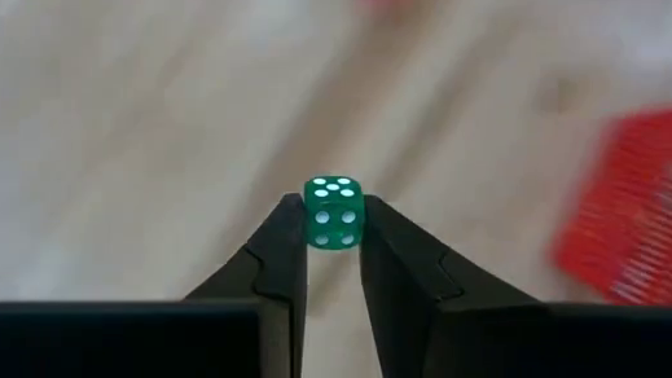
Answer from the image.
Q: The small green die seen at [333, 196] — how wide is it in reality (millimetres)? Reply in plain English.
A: roughly 13 mm
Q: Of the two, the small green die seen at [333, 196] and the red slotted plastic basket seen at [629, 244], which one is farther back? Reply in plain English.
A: The red slotted plastic basket is the farther one.
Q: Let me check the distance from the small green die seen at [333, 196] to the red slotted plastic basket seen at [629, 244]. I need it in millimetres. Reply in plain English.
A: I'd say 273 mm.
